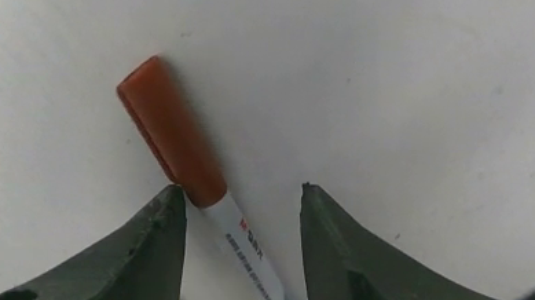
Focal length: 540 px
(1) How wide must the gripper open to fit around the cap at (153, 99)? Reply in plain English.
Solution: In reality, the cap at (153, 99) is 13 millimeters wide.
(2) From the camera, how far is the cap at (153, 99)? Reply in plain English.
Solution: The depth of the cap at (153, 99) is 130 millimeters.
